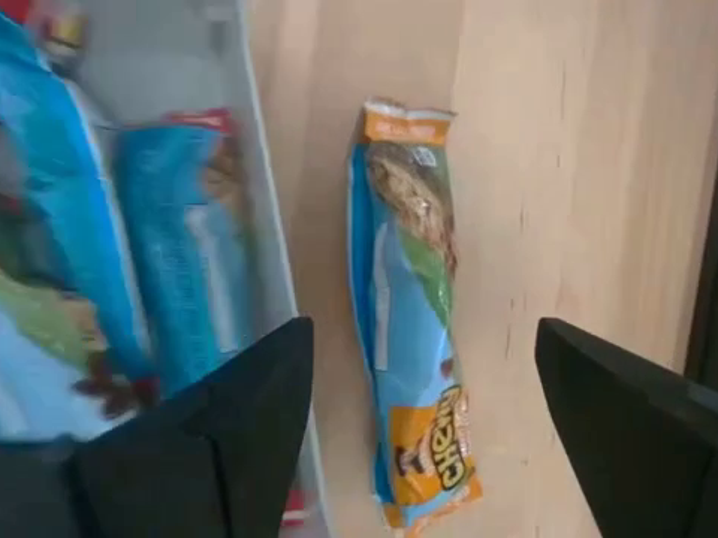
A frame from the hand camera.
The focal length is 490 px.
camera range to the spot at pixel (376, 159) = 13.5cm
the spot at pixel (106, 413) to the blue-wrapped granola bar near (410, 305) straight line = 8.5cm
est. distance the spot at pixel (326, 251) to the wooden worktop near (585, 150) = 9.6cm
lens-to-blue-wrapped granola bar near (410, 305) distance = 13.6cm
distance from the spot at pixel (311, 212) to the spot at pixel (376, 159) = 3.4cm
